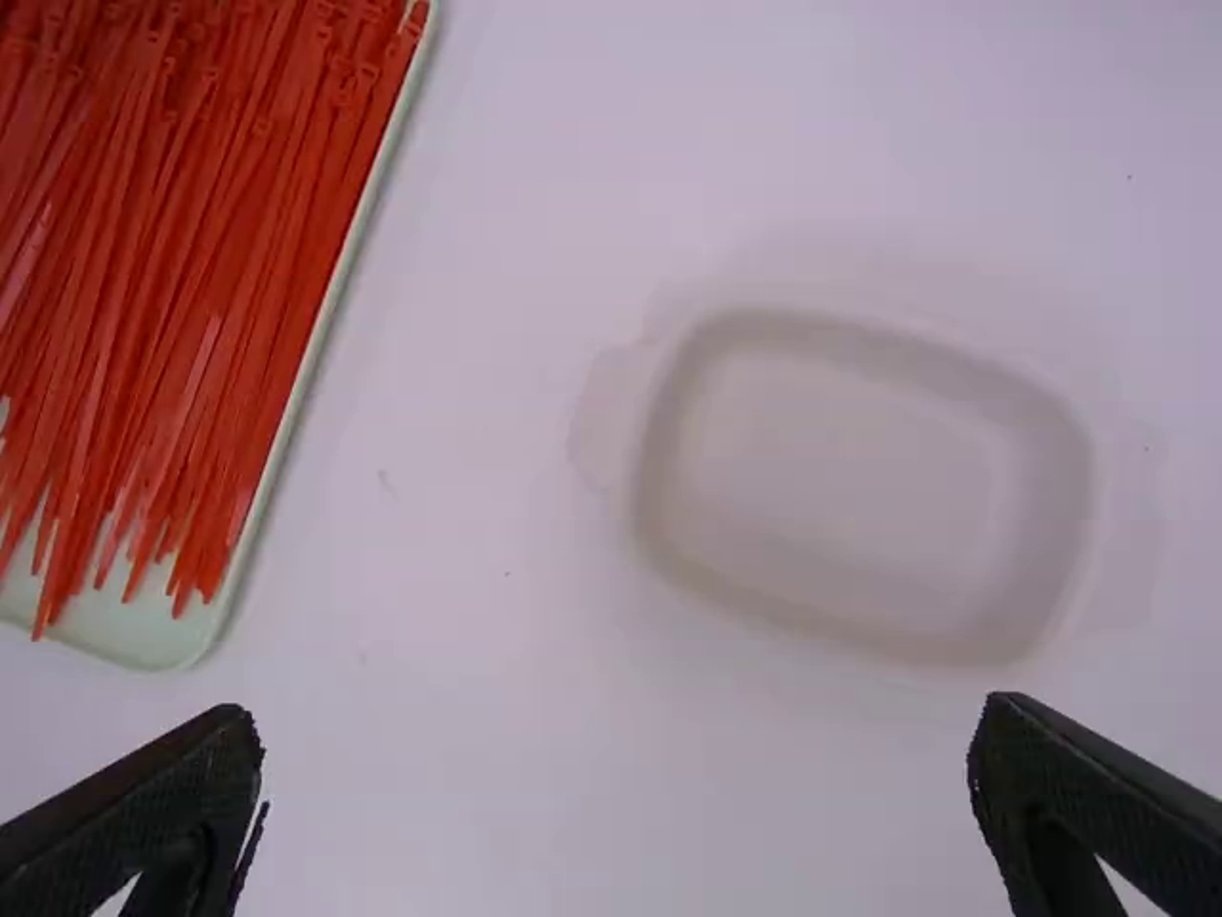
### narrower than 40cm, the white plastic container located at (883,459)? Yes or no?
yes

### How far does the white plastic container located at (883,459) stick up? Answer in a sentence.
In this pose, the height of the white plastic container located at (883,459) is 4.1cm.

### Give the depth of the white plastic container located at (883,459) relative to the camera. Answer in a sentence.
The white plastic container located at (883,459) sits 34.1cm from the camera.

